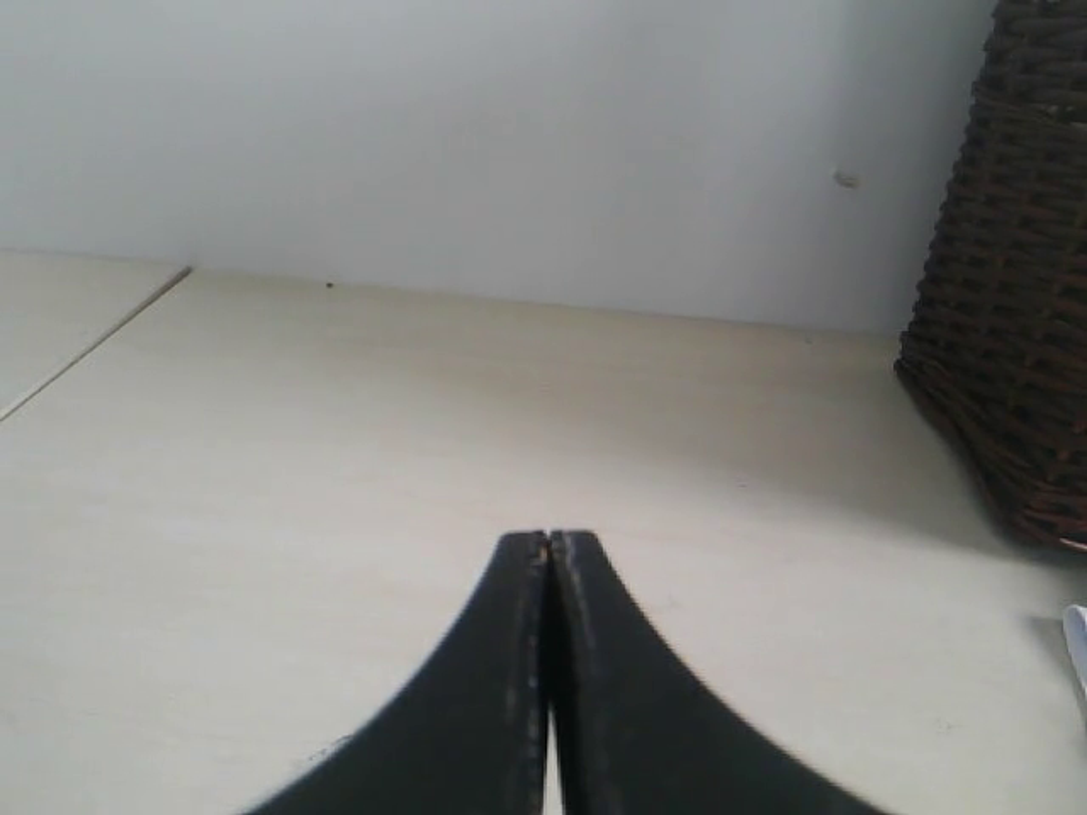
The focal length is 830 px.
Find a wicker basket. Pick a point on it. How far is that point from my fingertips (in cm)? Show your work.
Where the fingertips would meet: pixel (552, 592), depth ≈ 12.0 cm
Wicker basket: pixel (994, 343), depth ≈ 49.0 cm
Ahead = object depth − fingertip depth = 49.0 − 12.0 = 37.0 cm
Right of the fingertips ≈ 26.2 cm
Down from the fingertips ≈ -4.7 cm
Distance = √(ahead² + right² + down²) = √(37.0² + 26.2² + (-4.7)²) = 45.6 cm
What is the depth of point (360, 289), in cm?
71.5
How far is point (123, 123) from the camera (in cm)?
68.0
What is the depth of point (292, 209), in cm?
69.8
